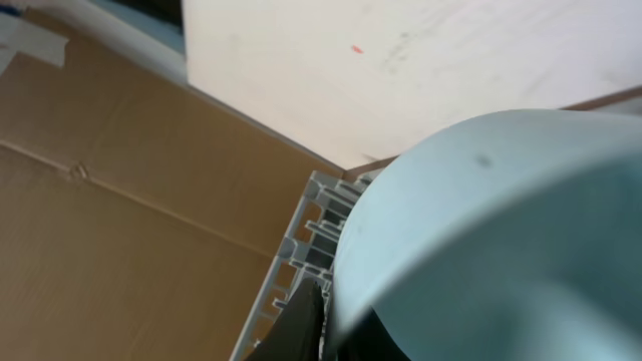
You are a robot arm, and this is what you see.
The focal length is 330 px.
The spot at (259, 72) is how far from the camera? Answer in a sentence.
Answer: The estimated depth of the spot at (259, 72) from the camera is 0.441 m.
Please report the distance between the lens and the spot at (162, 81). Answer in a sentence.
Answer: The z-distance from the camera to the spot at (162, 81) is 0.562 m.
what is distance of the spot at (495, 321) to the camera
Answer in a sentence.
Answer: Measured from the camera, the spot at (495, 321) is 0.128 m away.
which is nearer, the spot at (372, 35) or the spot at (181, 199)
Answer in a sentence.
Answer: Between the spot at (372, 35) and the spot at (181, 199), the one closer to the camera is the spot at (372, 35).
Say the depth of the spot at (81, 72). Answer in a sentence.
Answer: In this image, the depth of the spot at (81, 72) is roughly 0.520 m.
